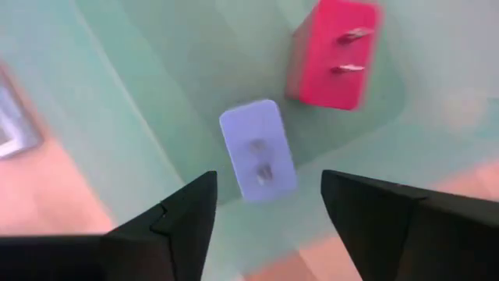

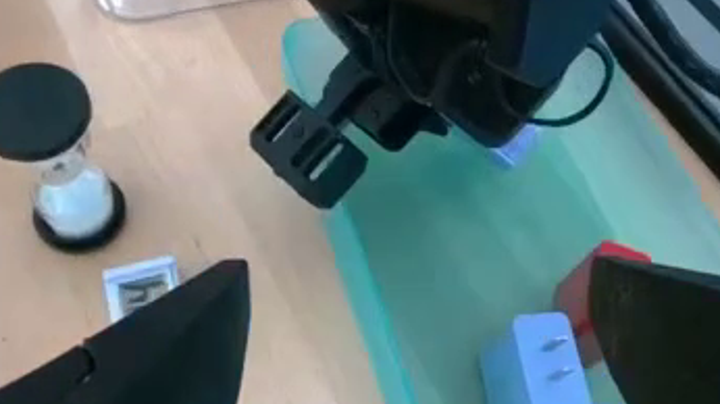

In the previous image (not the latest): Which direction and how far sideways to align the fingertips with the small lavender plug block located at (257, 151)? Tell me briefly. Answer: I'd say 7 millimetres left.
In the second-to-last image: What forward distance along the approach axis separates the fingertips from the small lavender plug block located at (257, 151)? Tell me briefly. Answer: I'd say 15 millimetres.
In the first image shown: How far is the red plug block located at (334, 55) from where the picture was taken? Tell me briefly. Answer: I'd estimate 111 millimetres.
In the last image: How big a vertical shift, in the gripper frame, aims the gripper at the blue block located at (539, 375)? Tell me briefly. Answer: Roughly 130 millimetres down.
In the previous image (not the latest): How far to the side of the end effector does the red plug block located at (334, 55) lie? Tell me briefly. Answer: Should be 27 millimetres right.
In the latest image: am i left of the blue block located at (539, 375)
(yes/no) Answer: Yes.
